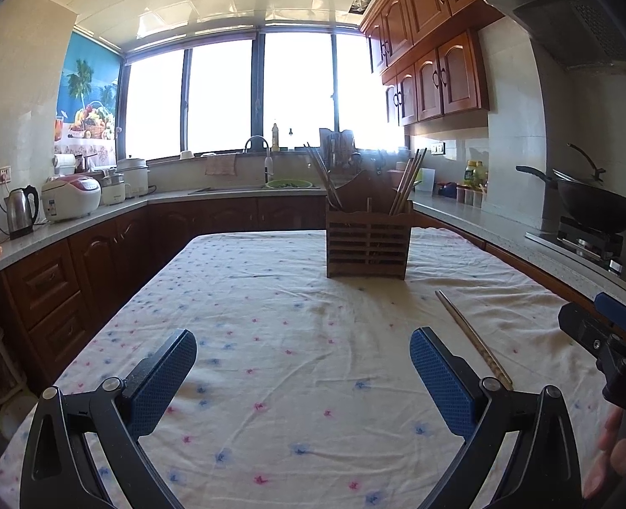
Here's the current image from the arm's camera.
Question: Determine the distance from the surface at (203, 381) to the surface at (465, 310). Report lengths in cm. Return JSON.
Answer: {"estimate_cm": 35.2}

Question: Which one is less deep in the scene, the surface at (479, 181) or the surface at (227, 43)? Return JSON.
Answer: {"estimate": "surface at (479, 181)"}

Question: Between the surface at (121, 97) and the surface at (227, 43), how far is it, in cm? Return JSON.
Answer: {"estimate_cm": 111.7}

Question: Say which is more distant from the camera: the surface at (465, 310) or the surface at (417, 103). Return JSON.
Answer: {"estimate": "surface at (417, 103)"}

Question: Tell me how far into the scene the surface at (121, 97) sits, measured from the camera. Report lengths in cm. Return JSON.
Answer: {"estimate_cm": 160.3}

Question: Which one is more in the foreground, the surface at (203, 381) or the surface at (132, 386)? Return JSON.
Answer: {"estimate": "surface at (132, 386)"}

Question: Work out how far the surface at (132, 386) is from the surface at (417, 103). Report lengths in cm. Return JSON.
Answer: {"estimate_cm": 177.6}

